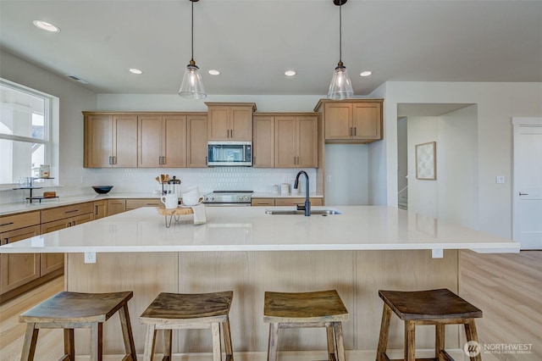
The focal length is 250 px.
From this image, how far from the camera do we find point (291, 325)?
1174 mm

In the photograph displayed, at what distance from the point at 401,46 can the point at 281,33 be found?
1.36 metres

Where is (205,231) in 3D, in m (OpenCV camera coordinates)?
(-0.38, 0.29, 1.46)

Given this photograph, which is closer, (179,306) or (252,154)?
(179,306)

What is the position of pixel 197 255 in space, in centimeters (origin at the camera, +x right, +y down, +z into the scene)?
(-46, 47, 160)

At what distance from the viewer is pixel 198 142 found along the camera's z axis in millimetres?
4250

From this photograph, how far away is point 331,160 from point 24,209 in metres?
4.20

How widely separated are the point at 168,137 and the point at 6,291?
2665 mm

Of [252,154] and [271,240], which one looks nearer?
[271,240]

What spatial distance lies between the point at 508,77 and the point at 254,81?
373 cm

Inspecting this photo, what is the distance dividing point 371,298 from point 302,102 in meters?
3.64

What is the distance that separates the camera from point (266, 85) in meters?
4.05

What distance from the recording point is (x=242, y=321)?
5.39 ft

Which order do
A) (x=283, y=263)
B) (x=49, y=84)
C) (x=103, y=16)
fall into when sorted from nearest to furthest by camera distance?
(x=283, y=263) → (x=103, y=16) → (x=49, y=84)

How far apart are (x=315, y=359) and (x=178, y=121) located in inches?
151

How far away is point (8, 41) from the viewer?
8.85 feet

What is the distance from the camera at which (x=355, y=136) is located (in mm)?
3934

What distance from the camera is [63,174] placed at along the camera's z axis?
3.83 meters

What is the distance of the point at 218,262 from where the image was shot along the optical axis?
1614 mm

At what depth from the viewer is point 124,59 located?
3143 millimetres

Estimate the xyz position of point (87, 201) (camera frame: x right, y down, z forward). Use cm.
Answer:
(-256, 29, 356)

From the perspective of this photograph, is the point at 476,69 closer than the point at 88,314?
No

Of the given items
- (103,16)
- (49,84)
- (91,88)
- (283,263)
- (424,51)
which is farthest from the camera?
(91,88)
